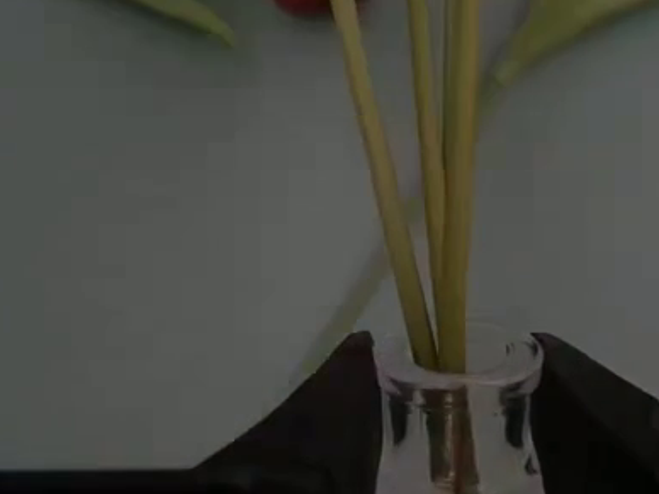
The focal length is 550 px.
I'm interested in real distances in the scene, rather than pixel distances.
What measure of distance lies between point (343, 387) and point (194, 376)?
0.129m

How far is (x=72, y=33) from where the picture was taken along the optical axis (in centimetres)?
24.9

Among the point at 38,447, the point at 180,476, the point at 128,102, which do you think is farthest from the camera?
the point at 128,102

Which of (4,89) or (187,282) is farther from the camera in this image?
(4,89)

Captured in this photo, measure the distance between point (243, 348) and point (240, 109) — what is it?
9.4 cm

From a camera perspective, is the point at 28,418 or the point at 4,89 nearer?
the point at 28,418

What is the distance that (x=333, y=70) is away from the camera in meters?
0.224

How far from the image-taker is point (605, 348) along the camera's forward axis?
17.5 centimetres

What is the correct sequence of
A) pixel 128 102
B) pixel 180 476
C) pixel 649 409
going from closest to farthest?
pixel 180 476
pixel 649 409
pixel 128 102

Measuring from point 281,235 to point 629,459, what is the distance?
6.24 inches

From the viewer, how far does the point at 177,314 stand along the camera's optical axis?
0.670ft

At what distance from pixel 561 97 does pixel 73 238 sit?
0.192m

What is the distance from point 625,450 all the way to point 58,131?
0.770 feet

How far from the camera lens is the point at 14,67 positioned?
24.8 centimetres

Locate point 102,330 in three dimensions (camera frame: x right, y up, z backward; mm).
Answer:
(-79, -30, -207)

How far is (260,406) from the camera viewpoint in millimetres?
190

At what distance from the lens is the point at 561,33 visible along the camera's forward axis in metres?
0.204

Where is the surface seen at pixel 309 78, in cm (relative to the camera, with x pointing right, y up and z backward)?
(-0.7, 6.7, -22.4)

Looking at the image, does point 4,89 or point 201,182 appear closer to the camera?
point 201,182

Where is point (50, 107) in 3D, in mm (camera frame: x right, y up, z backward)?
(-111, 56, -239)

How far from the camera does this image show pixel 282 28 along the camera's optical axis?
0.766 ft

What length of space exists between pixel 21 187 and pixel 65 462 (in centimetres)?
10.6

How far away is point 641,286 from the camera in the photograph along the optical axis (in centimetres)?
17.8
